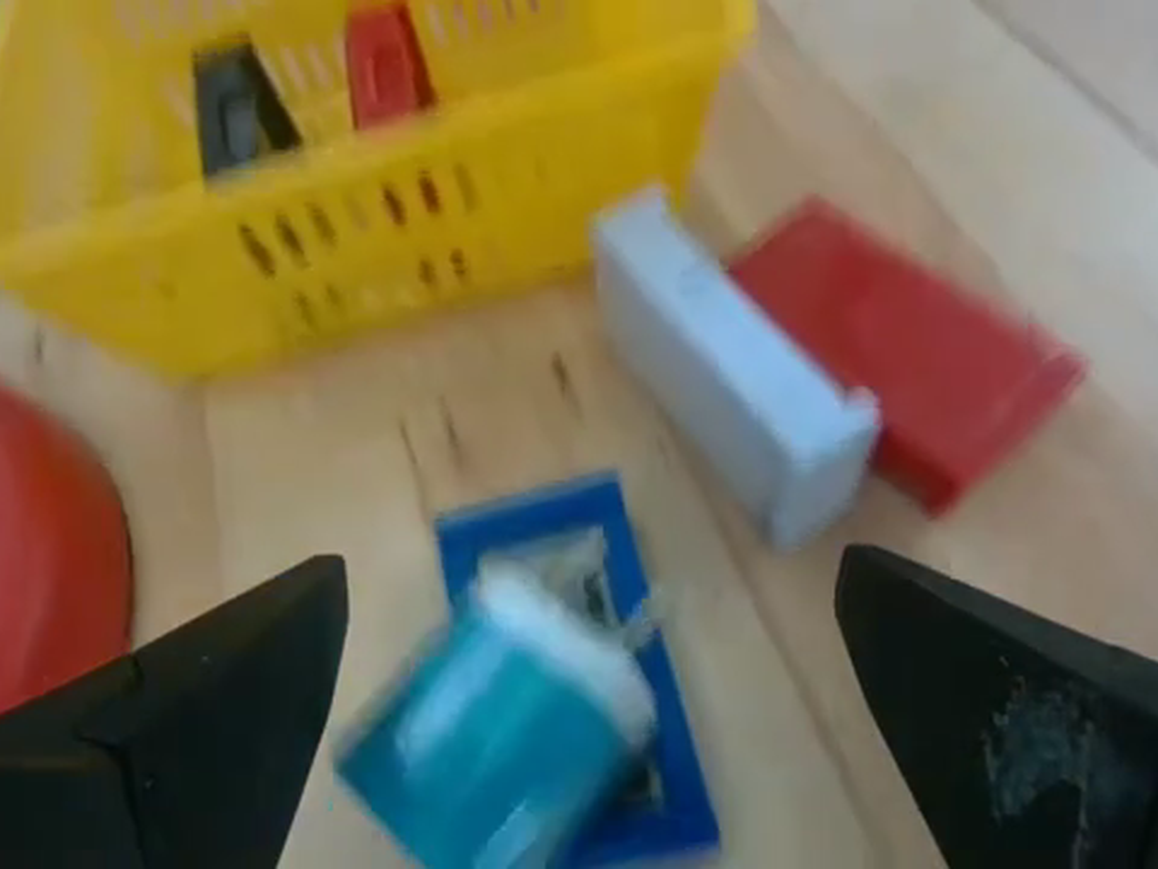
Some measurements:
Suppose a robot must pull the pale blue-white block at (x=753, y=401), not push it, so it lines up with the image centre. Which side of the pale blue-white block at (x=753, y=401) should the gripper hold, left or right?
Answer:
Left.
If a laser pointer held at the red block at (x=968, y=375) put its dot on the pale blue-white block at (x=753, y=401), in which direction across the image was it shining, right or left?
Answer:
Left.
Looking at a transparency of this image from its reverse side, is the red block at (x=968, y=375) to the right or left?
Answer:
Left.
